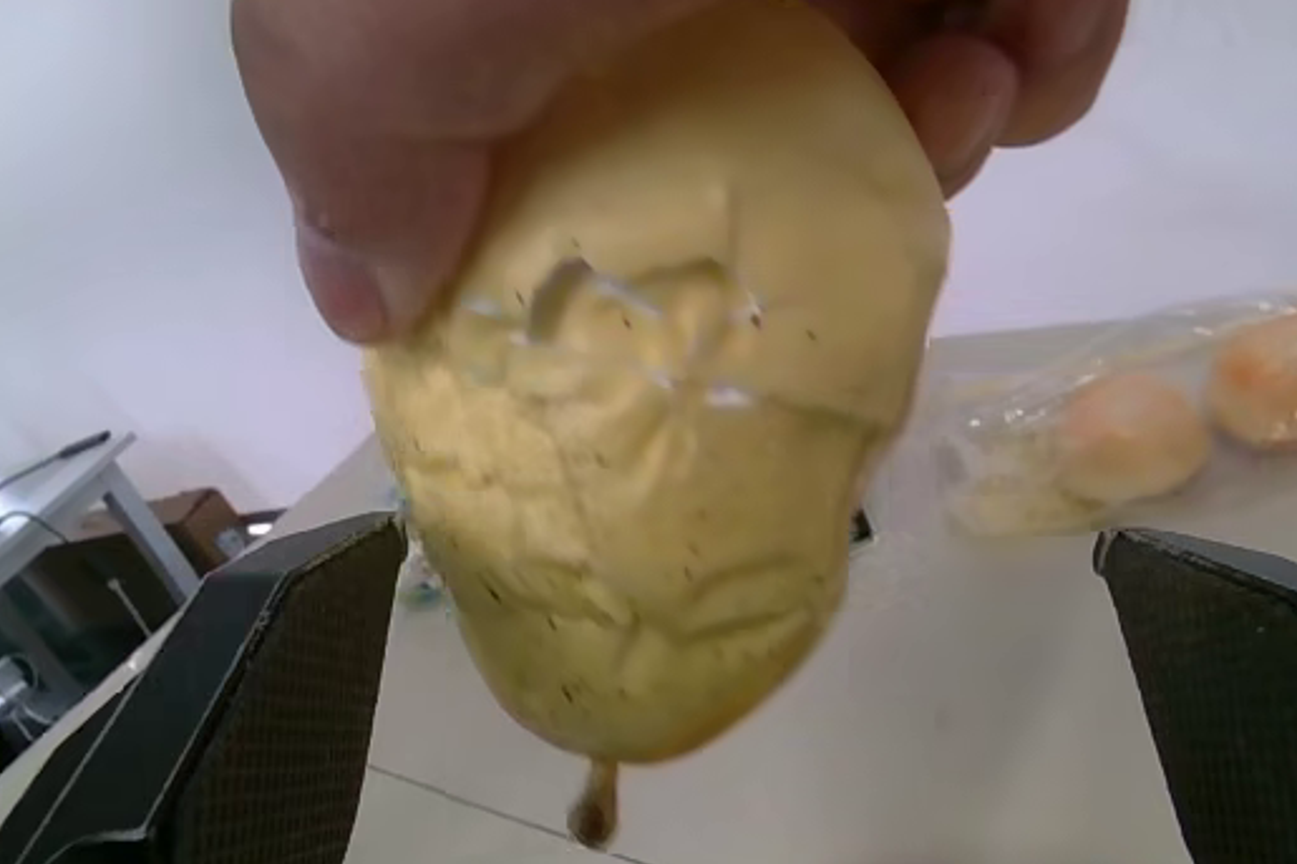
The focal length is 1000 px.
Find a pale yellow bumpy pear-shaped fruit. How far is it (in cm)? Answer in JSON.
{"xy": [643, 409], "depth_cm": 8.3}
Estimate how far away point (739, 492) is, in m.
0.083
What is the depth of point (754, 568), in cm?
8.5
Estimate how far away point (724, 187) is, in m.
0.081
